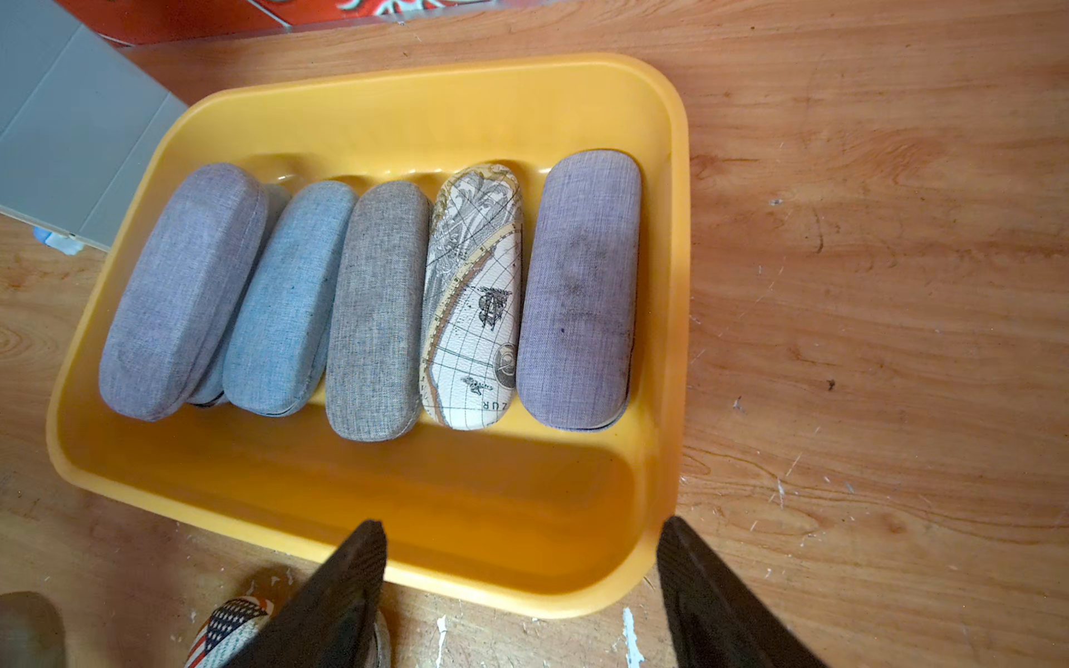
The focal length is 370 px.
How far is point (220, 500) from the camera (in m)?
0.192
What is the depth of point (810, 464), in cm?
19.1
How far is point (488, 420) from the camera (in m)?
0.206
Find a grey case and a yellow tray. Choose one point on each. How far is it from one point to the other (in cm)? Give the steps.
Grey case: pixel (577, 332), depth ≈ 19.7 cm
Yellow tray: pixel (521, 513), depth ≈ 21.0 cm
Difference across the image ≈ 9.9 cm
Depth difference = 21.0 − 19.7 = 1.3 cm
Distance = √(difference across the image² + depth difference²) = √(9.9² + 1.3²) = 10.0 cm
